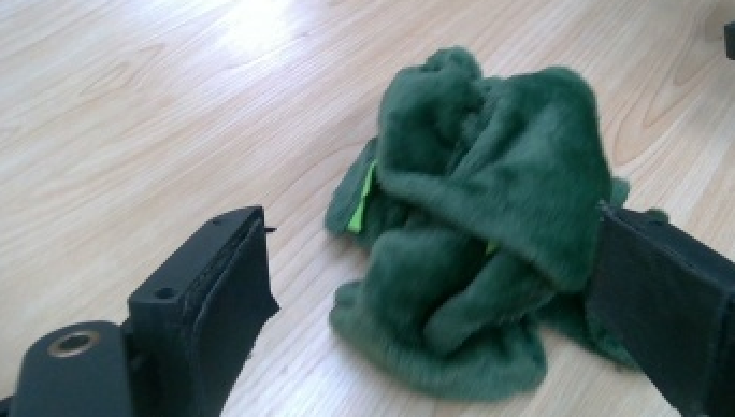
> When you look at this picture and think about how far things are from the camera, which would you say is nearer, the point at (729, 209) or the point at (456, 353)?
the point at (456, 353)
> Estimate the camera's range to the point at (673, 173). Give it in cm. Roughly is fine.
roughly 26 cm
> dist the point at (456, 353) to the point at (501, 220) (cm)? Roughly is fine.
roughly 7 cm
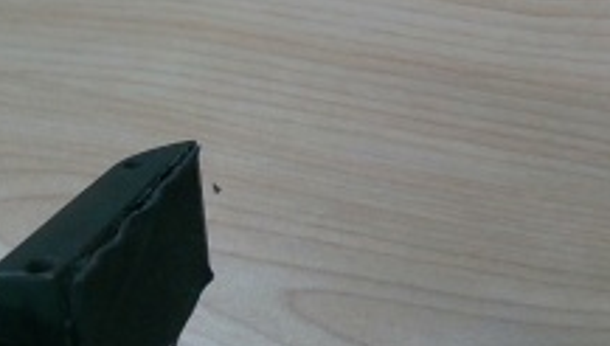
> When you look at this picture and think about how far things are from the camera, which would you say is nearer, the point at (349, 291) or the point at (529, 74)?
the point at (349, 291)
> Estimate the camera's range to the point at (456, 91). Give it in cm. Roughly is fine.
roughly 17 cm
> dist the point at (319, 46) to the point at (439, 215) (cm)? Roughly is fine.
roughly 7 cm
